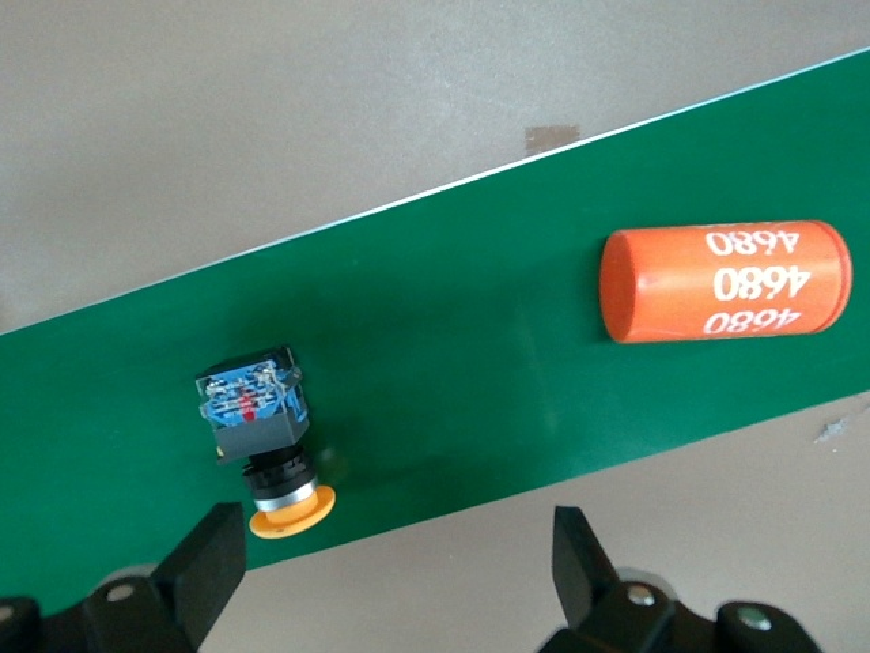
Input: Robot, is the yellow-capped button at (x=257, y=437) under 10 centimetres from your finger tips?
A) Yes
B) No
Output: A) Yes
